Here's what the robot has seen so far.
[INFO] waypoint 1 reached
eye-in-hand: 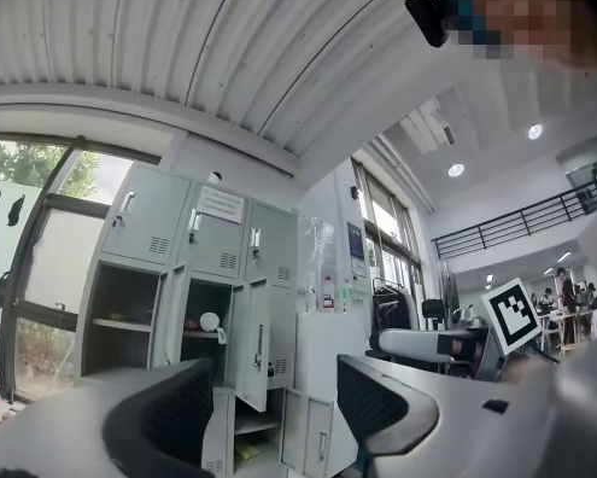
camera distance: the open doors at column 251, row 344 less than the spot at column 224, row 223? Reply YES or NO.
YES.
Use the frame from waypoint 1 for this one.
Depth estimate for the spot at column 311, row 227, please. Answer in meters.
1.27
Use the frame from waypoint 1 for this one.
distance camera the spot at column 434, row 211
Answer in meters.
5.58
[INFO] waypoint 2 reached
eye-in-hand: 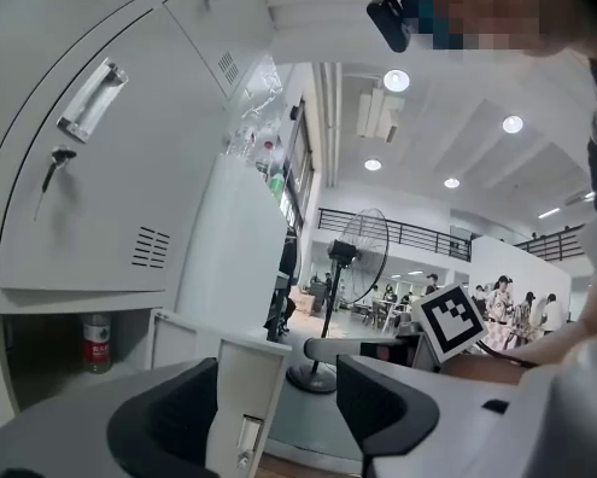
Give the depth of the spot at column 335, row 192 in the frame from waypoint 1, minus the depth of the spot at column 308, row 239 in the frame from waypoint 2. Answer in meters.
-3.14
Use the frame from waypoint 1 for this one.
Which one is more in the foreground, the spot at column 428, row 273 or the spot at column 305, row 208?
spot at column 305, row 208
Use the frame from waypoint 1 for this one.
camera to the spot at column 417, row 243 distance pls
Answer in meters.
5.03
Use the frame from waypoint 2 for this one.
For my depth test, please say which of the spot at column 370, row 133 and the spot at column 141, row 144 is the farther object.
spot at column 370, row 133
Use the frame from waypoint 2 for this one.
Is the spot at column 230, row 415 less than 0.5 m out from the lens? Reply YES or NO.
YES.
